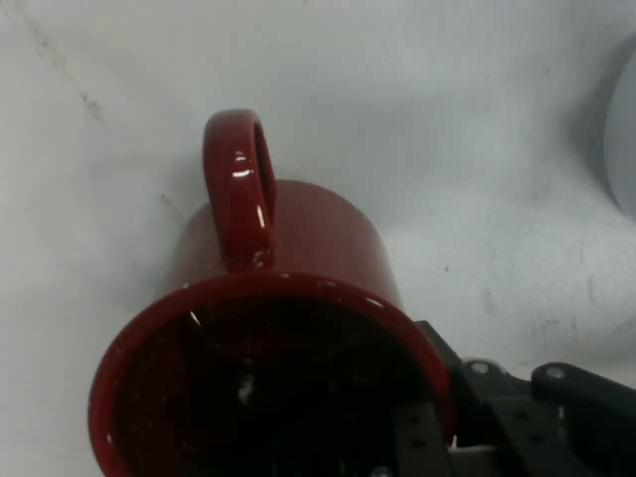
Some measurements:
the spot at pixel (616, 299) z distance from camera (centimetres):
23
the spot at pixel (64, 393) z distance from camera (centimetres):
26
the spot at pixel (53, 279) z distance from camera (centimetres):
24
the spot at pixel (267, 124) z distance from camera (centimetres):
21
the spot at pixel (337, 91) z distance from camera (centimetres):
21
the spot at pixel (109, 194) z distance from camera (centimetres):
23
